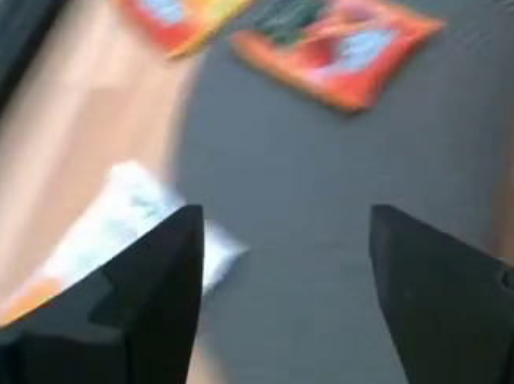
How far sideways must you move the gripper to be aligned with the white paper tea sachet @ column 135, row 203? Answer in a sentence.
Taken left-right from the claw, the white paper tea sachet @ column 135, row 203 is located 56 mm to the left.
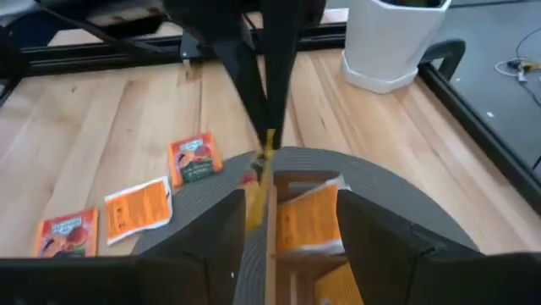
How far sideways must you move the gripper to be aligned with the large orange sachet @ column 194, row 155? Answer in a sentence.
Taken left-right from the claw, the large orange sachet @ column 194, row 155 is located 111 mm to the left.
